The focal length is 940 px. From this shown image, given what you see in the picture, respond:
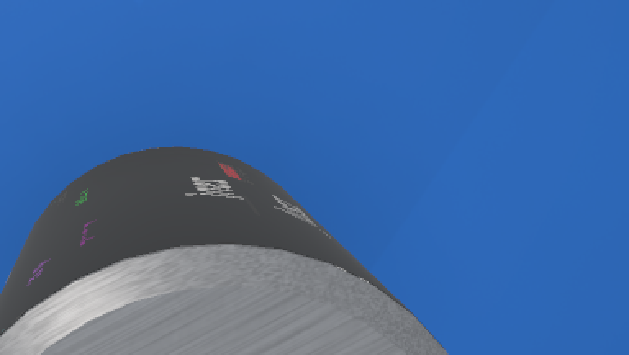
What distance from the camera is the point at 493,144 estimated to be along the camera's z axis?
0.230 m

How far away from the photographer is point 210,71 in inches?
8.41

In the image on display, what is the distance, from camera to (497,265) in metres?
0.235

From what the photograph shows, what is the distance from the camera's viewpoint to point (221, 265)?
4.34 inches

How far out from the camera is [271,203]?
0.503 feet
